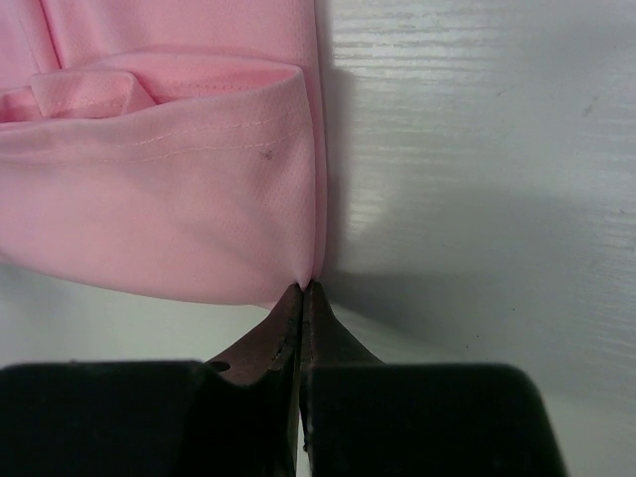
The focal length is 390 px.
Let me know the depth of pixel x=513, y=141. The camera is 10.4 cm from pixel x=513, y=141.
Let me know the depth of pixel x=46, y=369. The camera is 3.4 cm from pixel x=46, y=369.
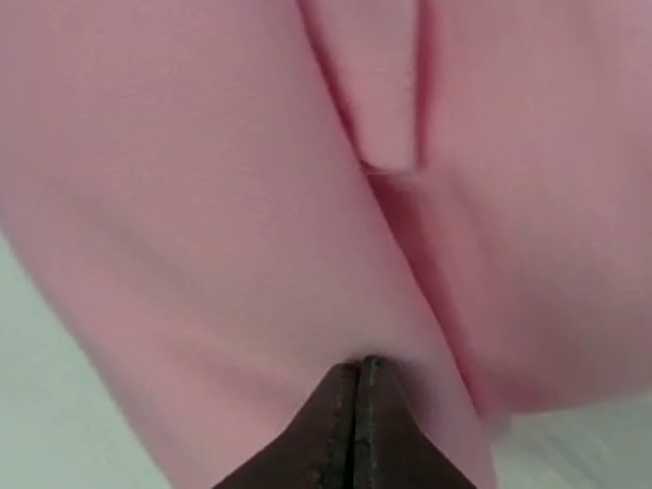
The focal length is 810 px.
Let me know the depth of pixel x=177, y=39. The camera is 13.4 cm from pixel x=177, y=39.
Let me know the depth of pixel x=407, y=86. The camera is 13.4 cm from pixel x=407, y=86.
